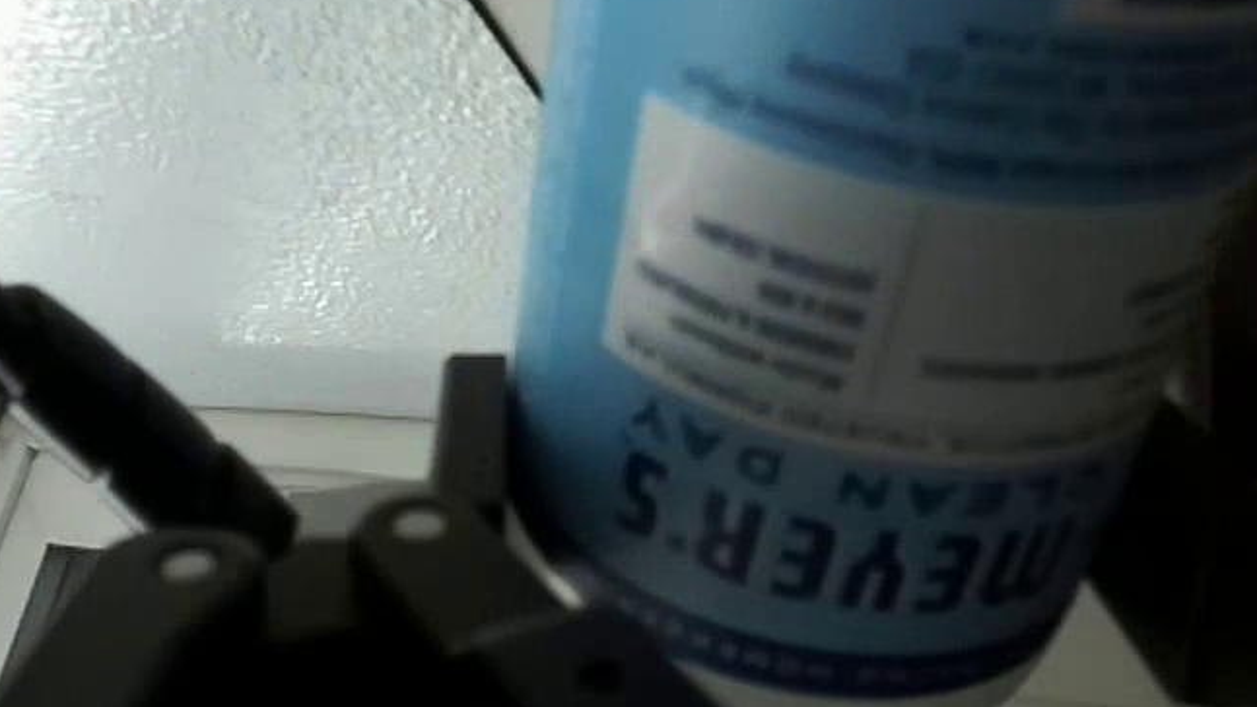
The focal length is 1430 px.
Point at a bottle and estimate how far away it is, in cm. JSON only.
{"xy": [912, 55], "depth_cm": 10.2}
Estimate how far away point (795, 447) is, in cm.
12.1
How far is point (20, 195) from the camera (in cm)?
38.7
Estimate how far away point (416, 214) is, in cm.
33.9
